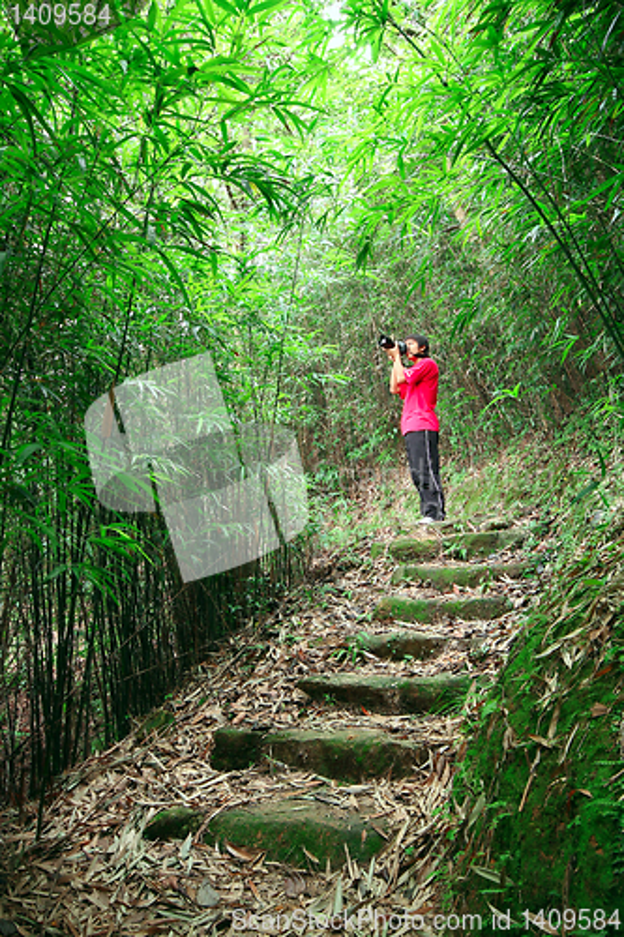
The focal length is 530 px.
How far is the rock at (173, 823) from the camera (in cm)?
161.8
